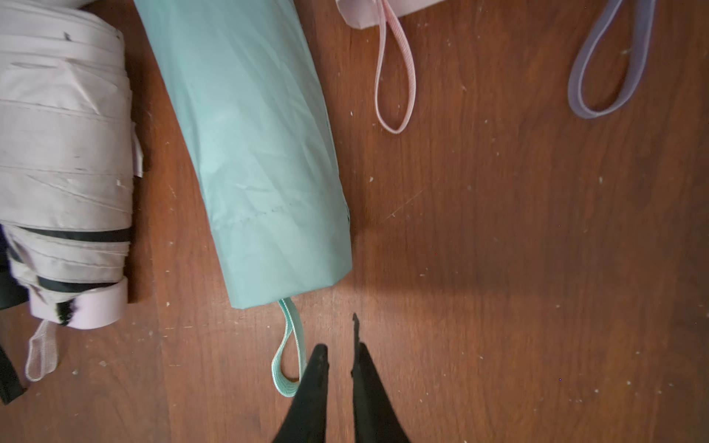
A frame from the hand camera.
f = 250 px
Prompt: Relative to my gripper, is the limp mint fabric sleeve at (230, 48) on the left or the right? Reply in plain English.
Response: It's left for the limp mint fabric sleeve at (230, 48).

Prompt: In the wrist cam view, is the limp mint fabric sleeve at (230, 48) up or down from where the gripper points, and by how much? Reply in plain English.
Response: Approximately 0.102 metres up.

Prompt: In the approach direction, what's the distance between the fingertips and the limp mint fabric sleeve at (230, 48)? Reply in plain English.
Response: Around 0.065 metres to go.

